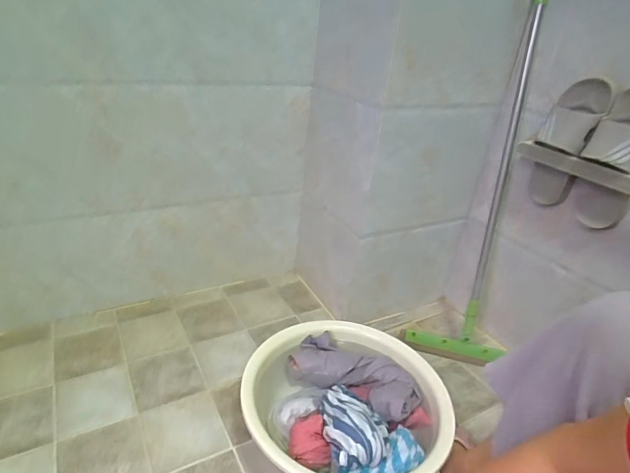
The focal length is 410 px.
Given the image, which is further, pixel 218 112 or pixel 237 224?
pixel 237 224

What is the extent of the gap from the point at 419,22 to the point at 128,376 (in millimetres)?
961

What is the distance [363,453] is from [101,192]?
786 mm

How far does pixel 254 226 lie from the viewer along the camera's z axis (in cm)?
118.2

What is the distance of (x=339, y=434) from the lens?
2.225 ft

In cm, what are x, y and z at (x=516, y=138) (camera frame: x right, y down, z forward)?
(46.6, -22.8, 98.4)

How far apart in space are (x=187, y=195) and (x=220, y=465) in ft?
2.06

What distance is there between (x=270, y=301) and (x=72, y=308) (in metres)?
0.53

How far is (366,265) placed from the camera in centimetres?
104.7

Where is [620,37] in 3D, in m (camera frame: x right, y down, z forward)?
(0.564, -0.369, 0.799)

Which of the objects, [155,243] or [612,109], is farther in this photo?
[155,243]

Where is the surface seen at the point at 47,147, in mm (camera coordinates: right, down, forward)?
(-580, -192, 841)

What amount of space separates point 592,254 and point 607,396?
0.51 meters

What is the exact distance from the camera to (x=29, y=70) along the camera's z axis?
0.77 m

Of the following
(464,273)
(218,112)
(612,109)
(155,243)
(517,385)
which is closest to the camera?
(517,385)

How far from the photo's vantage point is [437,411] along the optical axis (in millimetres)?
770

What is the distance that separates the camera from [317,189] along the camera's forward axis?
1132 mm

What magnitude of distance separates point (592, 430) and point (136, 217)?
0.96 m

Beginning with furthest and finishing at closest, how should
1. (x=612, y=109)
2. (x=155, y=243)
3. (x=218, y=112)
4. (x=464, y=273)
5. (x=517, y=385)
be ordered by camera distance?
1. (x=464, y=273)
2. (x=155, y=243)
3. (x=218, y=112)
4. (x=612, y=109)
5. (x=517, y=385)

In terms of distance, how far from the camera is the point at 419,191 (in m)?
1.03

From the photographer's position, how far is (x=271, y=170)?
1120mm

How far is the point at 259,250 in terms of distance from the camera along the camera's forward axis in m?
1.23

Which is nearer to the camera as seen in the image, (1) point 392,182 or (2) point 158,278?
(1) point 392,182
